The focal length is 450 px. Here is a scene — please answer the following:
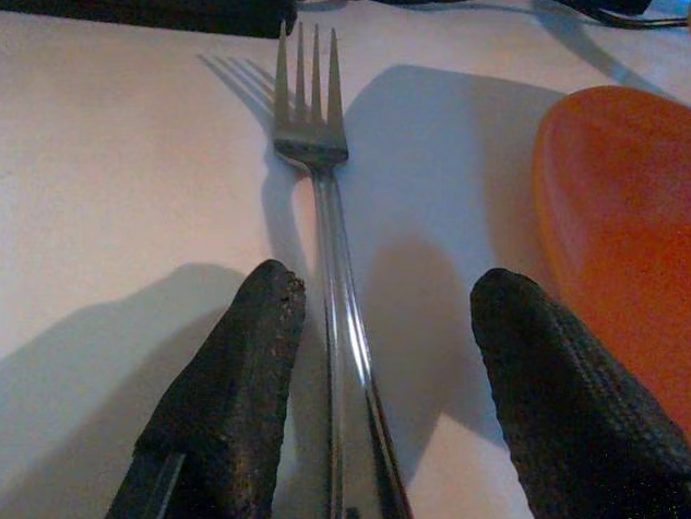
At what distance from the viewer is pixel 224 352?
7.0 centimetres

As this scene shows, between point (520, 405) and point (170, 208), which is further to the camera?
point (170, 208)

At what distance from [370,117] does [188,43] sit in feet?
0.283

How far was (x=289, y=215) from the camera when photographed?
0.132 m

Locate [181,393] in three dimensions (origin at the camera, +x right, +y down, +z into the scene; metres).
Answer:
(-0.024, 0.020, 0.065)

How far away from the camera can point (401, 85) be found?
19.1cm

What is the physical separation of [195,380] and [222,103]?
0.125m

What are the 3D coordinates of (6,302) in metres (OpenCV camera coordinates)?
(-0.079, 0.010, 0.103)

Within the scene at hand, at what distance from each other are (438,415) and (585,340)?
42mm

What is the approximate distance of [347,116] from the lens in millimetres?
169

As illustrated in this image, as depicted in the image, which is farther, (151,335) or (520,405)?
(151,335)

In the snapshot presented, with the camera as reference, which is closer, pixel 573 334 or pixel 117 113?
pixel 573 334

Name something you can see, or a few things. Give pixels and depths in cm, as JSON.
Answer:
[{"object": "silver fork", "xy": [325, 237], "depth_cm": 12.7}]

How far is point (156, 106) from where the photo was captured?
15.7 centimetres

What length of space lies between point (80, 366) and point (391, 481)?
0.071 m

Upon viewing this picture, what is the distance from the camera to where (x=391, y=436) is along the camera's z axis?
95mm

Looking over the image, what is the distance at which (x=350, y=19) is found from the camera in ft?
0.741

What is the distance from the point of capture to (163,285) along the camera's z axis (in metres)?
0.112
